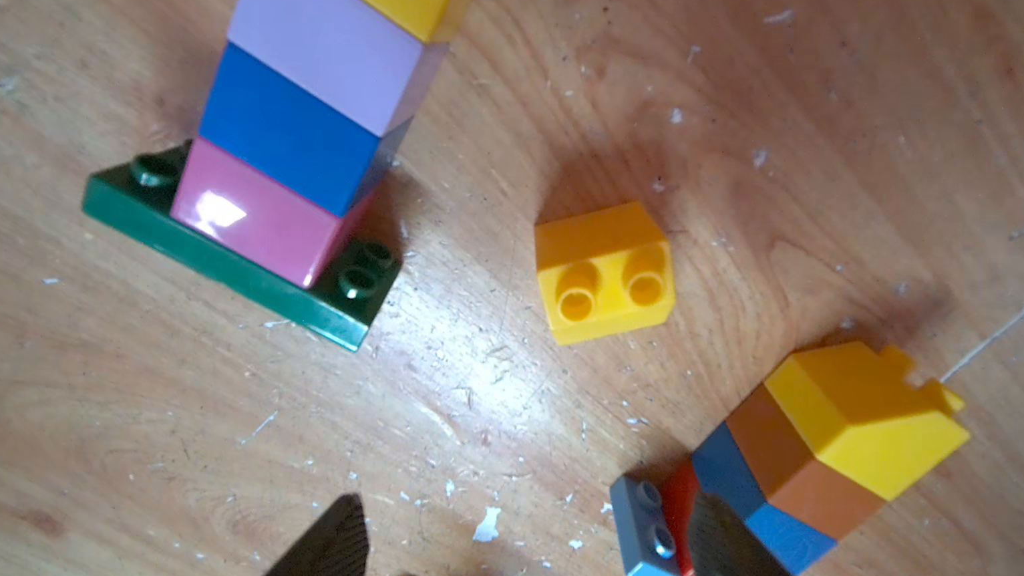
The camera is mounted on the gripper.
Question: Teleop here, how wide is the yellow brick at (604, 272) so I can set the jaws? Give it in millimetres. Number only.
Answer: 32

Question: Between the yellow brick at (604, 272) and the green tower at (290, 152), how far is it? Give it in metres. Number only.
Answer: 0.073

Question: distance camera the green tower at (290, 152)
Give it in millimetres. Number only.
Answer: 92

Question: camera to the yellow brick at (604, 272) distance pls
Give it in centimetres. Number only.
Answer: 10.7

